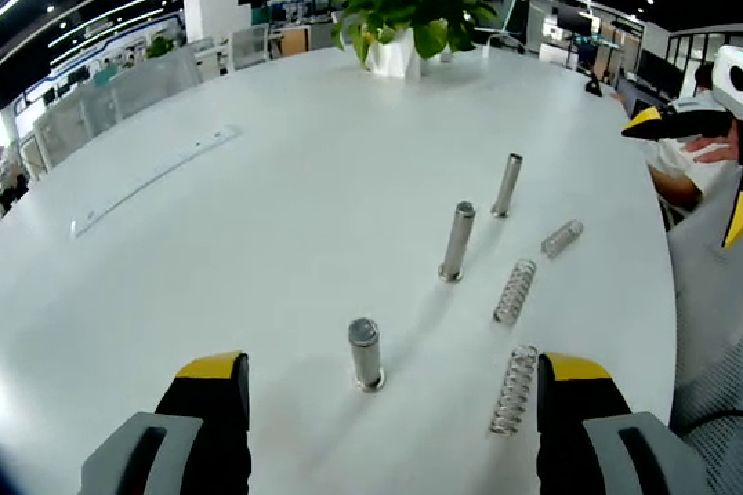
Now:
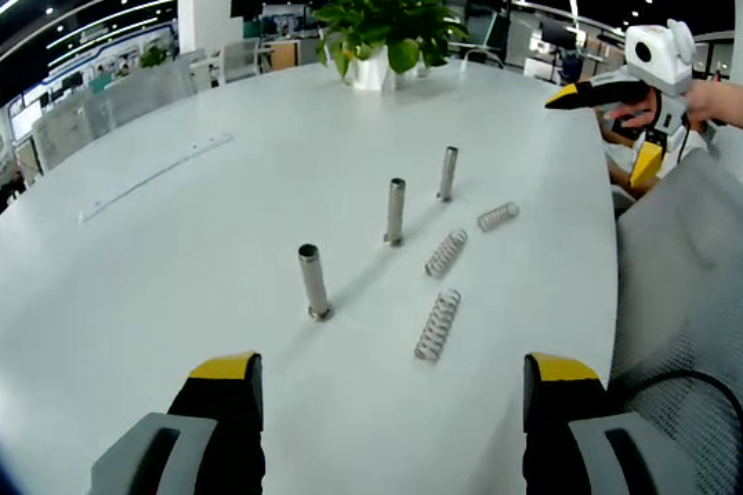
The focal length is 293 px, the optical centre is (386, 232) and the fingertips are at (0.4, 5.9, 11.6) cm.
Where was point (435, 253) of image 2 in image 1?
[504, 294]
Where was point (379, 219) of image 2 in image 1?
[426, 238]
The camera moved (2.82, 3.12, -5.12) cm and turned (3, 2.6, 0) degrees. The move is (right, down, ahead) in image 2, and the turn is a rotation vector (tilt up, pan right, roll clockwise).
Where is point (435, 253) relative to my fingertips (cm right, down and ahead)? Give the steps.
Match in image 1: (504, 294)
Lens distortion: too large to triangulate
Depth ≈ 22.7 cm
Right of the camera = (x − centre x) × depth / focal length = (435 − 386) × 22.7 / 293 = 3.8 cm
Down from the camera = (y − centre y) × depth / focal length = (253 − 232) × 22.7 / 293 = 1.6 cm
Offset = (right, down, depth) − fingertips = (3.8, 1.6, 22.7) − (0.4, 5.9, 11.6) = (3.4, -4.3, 11.1) cm
If I closed now, would that point be between the fingertips? no
